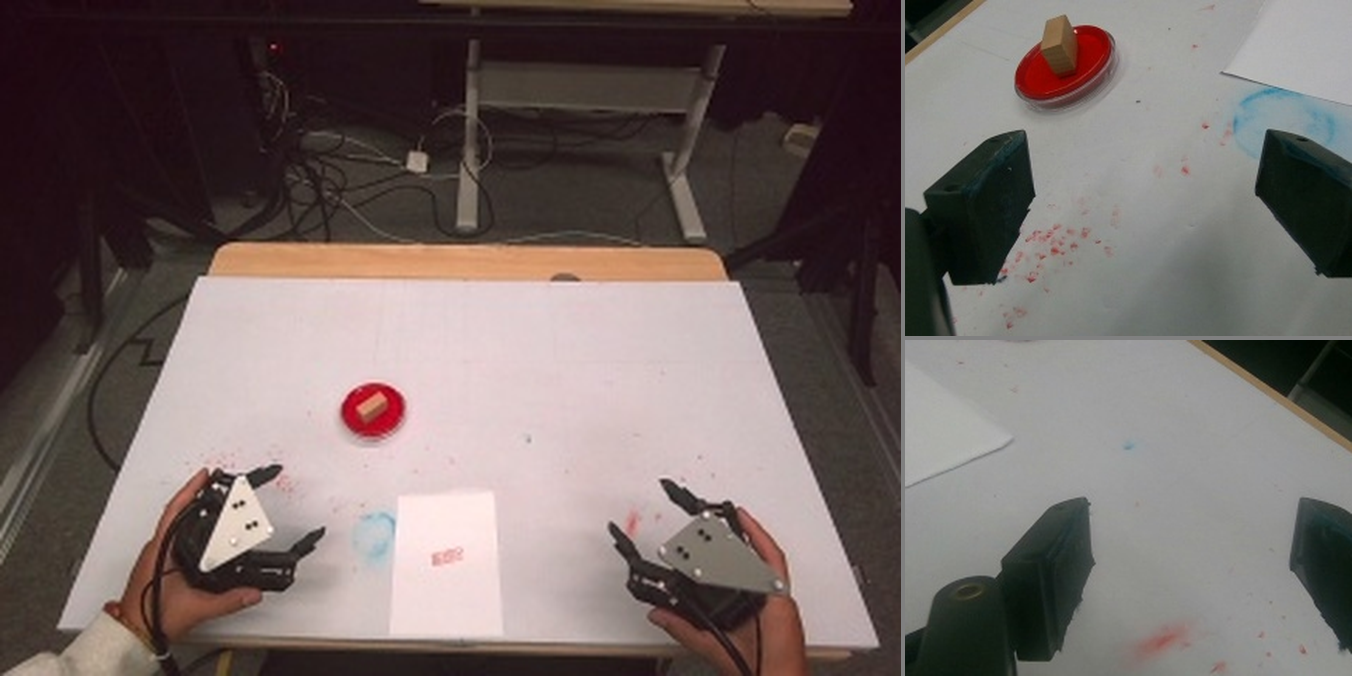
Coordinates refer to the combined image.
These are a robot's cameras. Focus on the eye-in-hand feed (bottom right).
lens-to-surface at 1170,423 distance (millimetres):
307
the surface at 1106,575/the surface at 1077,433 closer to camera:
surface at 1106,575
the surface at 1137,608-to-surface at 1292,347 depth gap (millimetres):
1303
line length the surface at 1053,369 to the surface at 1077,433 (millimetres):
86
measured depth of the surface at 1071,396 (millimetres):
287
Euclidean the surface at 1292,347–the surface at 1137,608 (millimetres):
1680
